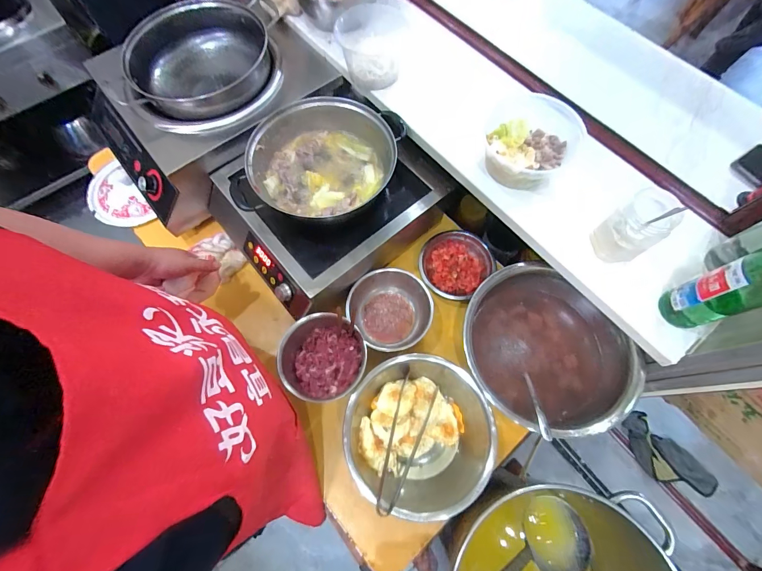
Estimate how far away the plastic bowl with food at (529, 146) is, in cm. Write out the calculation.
Edge pixels: (484, 132), (586, 132)
Physical span ≈ 18.0 cm
Apparent span = 586 − 484 = 102 px
Focal length ≈ 340 px
Depth = focal length × physical span / apparent span = 340 × 18.0 / 102 = 60.0 cm
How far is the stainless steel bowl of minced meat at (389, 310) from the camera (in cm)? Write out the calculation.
Edge pixels: (345, 310), (433, 310)
Physical span ≈ 18.6 cm
Apparent span = 433 − 345 = 88 px
Depth = focal length × physical span / apparent span = 340 × 18.6 / 88 = 71.9 cm
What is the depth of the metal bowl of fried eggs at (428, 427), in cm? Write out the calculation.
Edge pixels: (419, 353), (419, 522)
Physical span ≈ 30.4 cm
Apparent span = 522 − 353 = 169 px
Depth = focal length × physical span / apparent span = 340 × 30.4 / 169 = 61.2 cm
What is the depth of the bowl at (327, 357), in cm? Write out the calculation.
Edge pixels: (321, 312), (321, 403)
Physical span ≈ 17.5 cm
Apparent span = 403 − 312 = 91 px
Depth = focal length × physical span / apparent span = 340 × 17.5 / 91 = 65.4 cm
